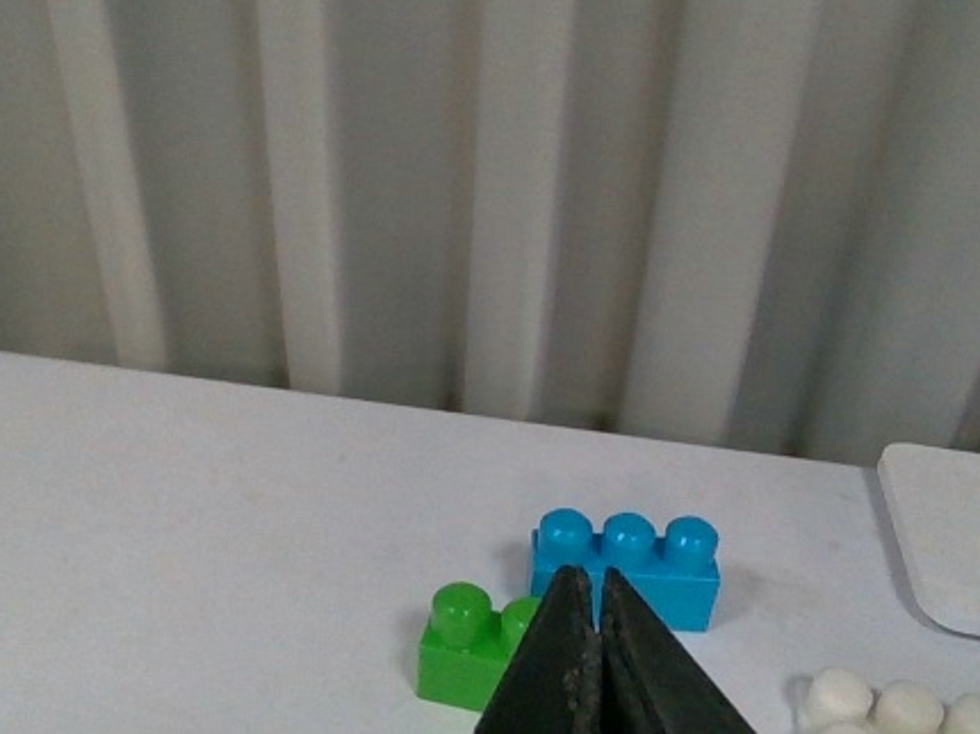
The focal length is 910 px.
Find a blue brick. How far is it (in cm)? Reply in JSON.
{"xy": [671, 568], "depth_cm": 46.7}
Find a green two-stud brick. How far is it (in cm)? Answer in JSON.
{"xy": [470, 641], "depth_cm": 41.0}
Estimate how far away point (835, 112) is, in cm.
57.4
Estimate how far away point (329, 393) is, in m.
0.70
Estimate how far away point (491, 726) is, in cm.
7.2
